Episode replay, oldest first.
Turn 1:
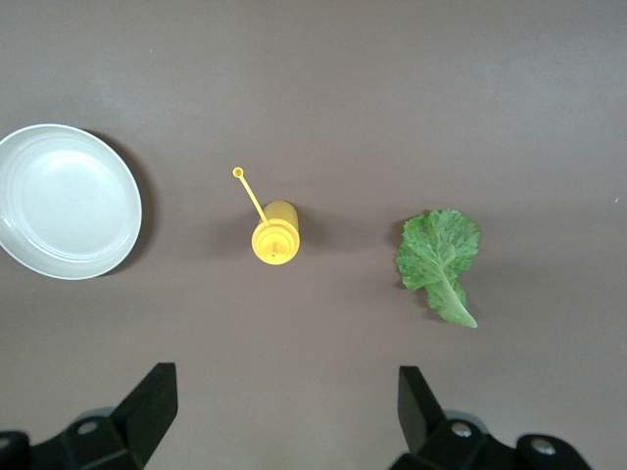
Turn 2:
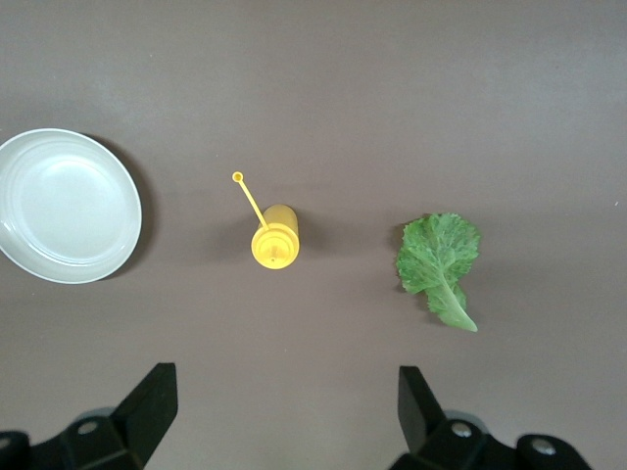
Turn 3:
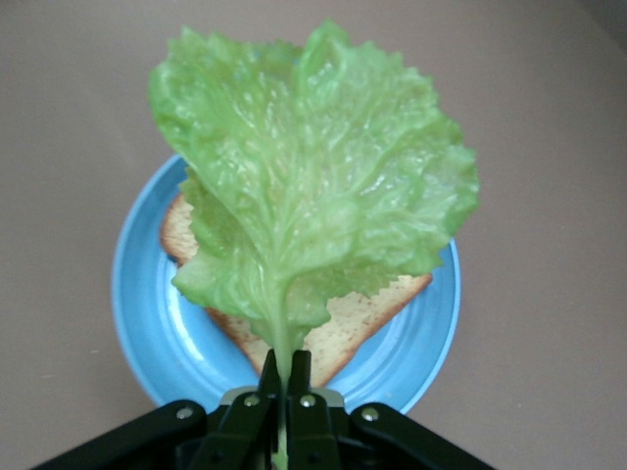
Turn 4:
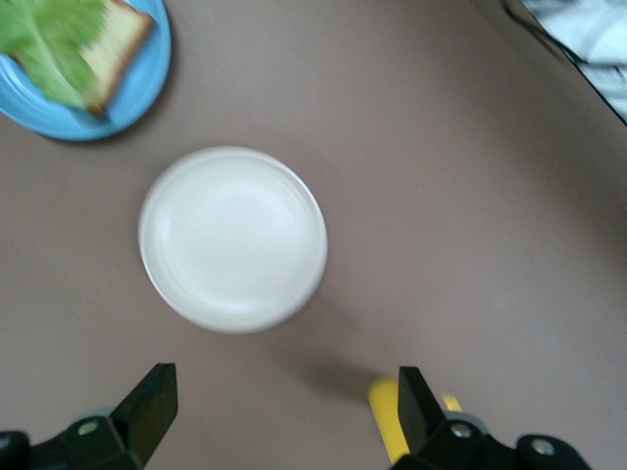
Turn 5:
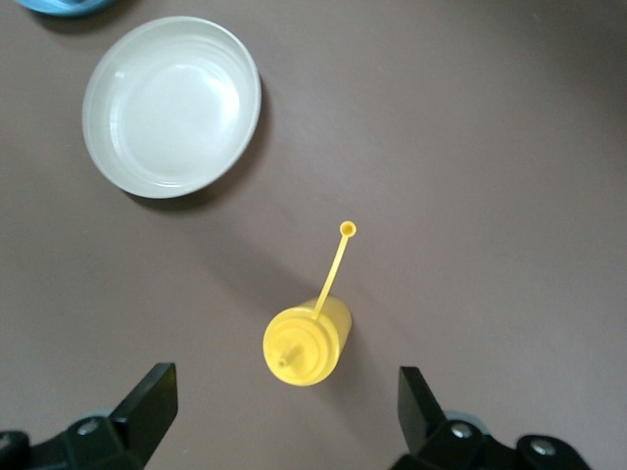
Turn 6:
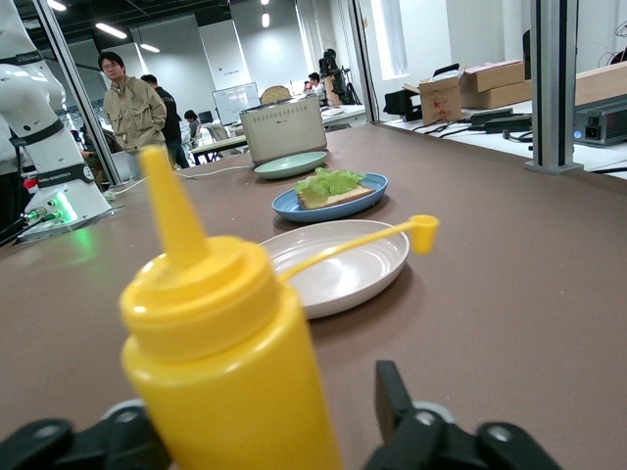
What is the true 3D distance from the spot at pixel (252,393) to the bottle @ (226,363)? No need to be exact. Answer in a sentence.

The direct distance between the spot at pixel (252,393) and the bottle @ (226,363) works out to 10 millimetres.

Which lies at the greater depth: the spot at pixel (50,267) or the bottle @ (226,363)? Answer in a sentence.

Checking the spot at pixel (50,267) against the bottle @ (226,363), the farther from the camera turns out to be the spot at pixel (50,267).

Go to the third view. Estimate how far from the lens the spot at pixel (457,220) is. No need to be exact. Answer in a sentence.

The camera sees the spot at pixel (457,220) at a depth of 127 millimetres.

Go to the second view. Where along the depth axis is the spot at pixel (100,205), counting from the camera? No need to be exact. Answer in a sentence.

The camera is separated from the spot at pixel (100,205) by 501 millimetres.

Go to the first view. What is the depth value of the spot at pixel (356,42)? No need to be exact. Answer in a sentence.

Along the camera's viewing axis, the spot at pixel (356,42) is 468 millimetres out.

